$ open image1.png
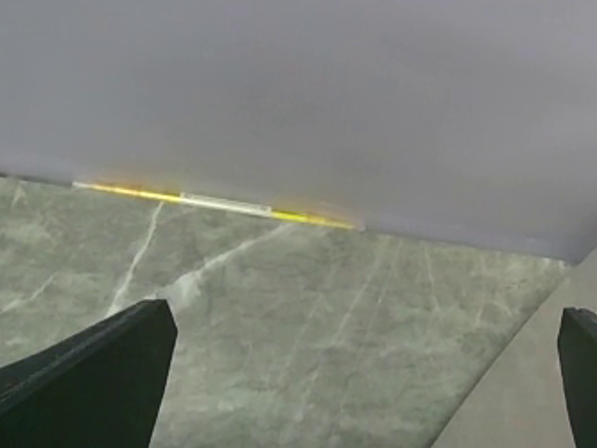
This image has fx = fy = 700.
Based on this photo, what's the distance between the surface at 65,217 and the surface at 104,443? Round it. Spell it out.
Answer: twenty-five centimetres
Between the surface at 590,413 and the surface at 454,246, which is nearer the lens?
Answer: the surface at 590,413
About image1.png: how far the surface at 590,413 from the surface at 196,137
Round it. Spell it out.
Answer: twenty-four centimetres
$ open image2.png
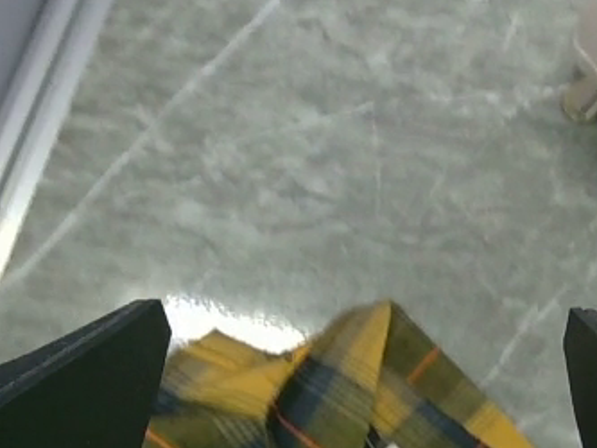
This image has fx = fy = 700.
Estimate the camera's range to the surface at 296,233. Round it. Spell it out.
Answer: thirty-nine centimetres
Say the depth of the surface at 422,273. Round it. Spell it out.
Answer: thirty-eight centimetres
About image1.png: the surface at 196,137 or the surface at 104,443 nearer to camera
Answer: the surface at 104,443
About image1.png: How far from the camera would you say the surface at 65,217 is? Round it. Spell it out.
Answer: thirty-five centimetres
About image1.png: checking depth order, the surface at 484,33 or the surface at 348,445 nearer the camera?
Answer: the surface at 484,33
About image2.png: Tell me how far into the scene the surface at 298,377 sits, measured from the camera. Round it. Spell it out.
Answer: thirty-three centimetres
